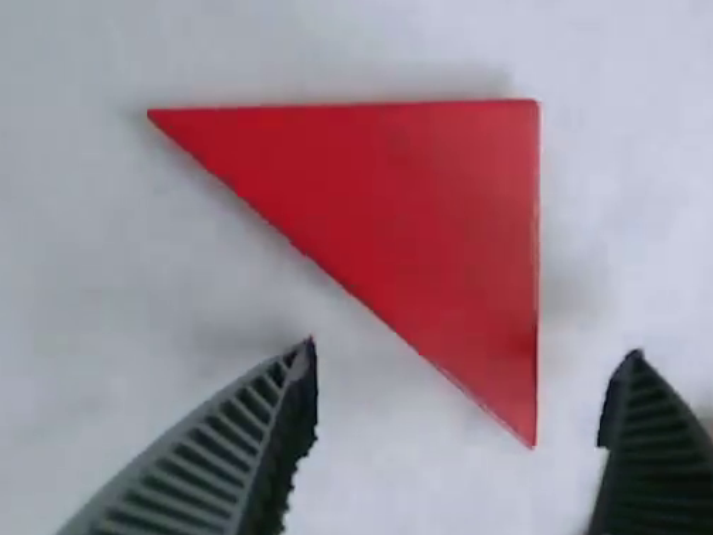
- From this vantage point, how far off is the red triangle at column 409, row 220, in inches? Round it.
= 5
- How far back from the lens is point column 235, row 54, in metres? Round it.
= 0.12
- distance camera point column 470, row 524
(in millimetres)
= 148
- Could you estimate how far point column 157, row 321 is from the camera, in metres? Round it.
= 0.12
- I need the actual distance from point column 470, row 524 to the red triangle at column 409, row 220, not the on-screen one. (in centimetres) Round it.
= 7
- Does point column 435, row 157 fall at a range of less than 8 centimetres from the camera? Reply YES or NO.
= NO.
